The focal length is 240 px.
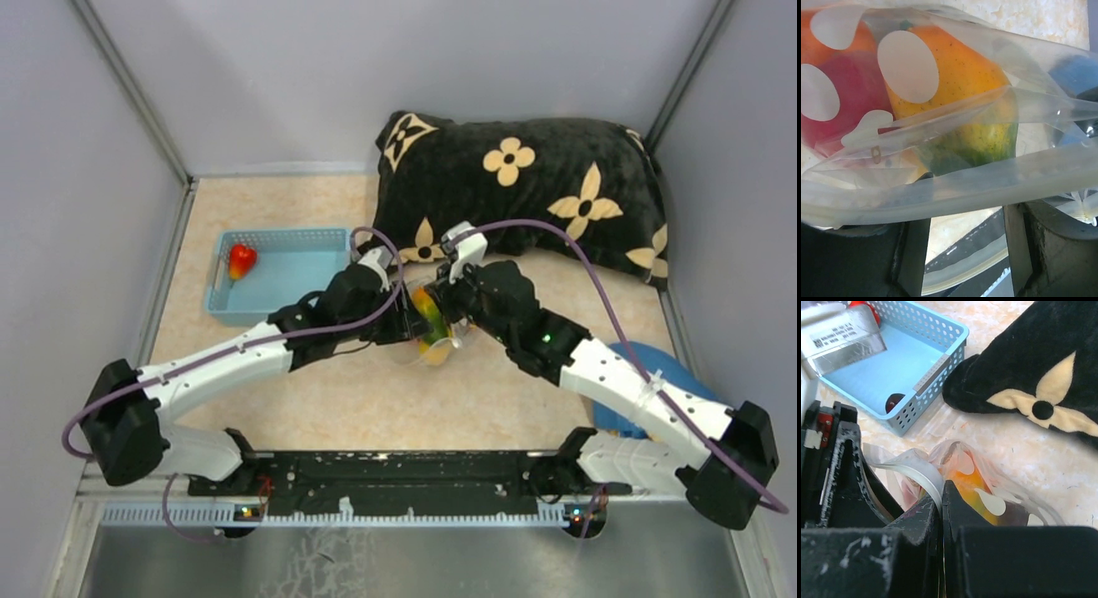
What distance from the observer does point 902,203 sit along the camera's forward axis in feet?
0.323

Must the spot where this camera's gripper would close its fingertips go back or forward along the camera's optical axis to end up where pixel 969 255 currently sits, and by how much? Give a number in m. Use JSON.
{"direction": "forward", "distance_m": 0.226}

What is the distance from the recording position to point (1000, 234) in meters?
0.412

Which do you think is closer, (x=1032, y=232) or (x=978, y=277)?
(x=1032, y=232)

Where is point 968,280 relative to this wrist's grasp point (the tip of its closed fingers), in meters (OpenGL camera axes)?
(0.018, -0.186, -0.225)

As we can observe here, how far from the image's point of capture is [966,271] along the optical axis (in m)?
0.370

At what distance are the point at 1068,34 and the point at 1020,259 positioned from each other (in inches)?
20.02

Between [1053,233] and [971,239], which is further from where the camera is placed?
[971,239]

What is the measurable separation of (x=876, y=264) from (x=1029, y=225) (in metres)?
0.050

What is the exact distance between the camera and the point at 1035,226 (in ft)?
0.246

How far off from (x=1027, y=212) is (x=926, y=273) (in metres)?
0.294

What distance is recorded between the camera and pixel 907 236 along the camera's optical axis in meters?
0.089

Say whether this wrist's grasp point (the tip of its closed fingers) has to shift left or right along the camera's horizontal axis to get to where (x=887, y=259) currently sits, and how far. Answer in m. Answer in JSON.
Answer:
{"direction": "left", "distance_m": 0.029}

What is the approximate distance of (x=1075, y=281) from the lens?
0.053m

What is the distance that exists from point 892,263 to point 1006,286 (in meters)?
0.441

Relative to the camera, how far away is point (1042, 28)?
1.362ft

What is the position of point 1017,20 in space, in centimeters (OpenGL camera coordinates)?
(10.9, 20.5, -37.7)

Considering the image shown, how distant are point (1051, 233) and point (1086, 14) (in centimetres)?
60.1

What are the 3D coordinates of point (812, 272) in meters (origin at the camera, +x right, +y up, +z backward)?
(-0.023, -0.021, -0.042)

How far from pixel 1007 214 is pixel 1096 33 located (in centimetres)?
58.1

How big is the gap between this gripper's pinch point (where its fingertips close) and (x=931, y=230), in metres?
0.205

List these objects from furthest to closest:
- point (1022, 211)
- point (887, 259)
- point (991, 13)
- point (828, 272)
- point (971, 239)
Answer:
1. point (971, 239)
2. point (991, 13)
3. point (1022, 211)
4. point (887, 259)
5. point (828, 272)

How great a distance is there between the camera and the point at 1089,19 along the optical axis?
1.668 ft

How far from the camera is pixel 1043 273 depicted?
66 mm

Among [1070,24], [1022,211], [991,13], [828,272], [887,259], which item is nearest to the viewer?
[828,272]

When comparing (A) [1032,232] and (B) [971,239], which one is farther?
(B) [971,239]

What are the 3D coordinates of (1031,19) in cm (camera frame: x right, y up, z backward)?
(13.8, 21.8, -39.6)
